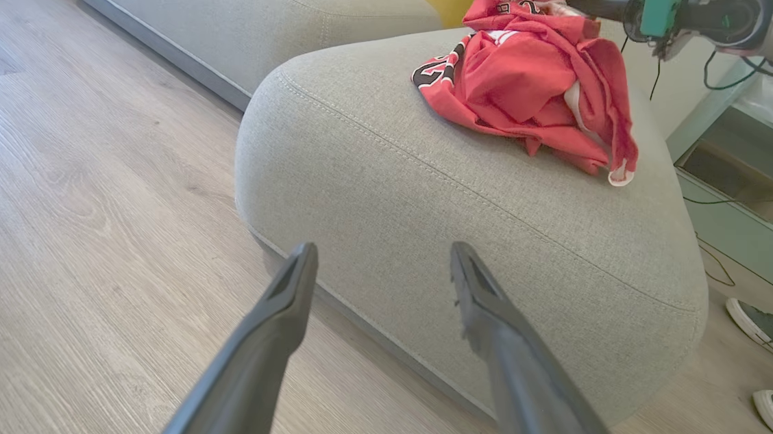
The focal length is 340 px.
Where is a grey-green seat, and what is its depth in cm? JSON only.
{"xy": [436, 202], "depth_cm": 30.9}
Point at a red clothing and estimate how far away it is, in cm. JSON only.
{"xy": [532, 79], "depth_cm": 28.2}
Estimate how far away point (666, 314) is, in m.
0.275
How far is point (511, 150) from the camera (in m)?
0.329
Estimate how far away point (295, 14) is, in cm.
61.0
